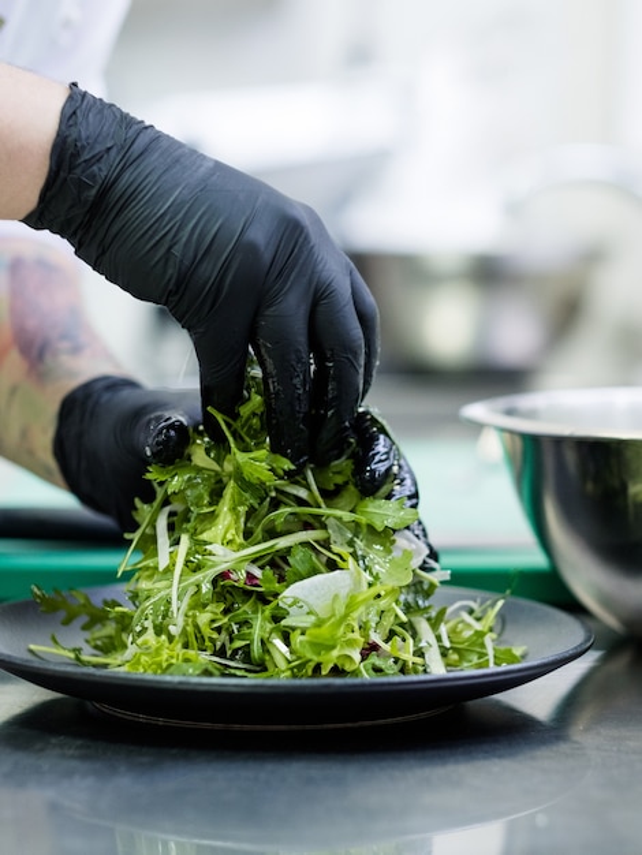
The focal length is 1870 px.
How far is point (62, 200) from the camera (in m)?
0.841
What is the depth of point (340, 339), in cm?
83.6
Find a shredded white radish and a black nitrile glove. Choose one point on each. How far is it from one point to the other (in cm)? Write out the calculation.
Shredded white radish: pixel (178, 572), depth ≈ 81.1 cm
Black nitrile glove: pixel (219, 271), depth ≈ 82.3 cm
Difference across the image ≈ 13.3 cm
Depth difference = 82.3 − 81.1 = 1.2 cm
Distance = √(difference across the image² + depth difference²) = √(13.3² + 1.2²) = 13.4 cm
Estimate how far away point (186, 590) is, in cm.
80.9
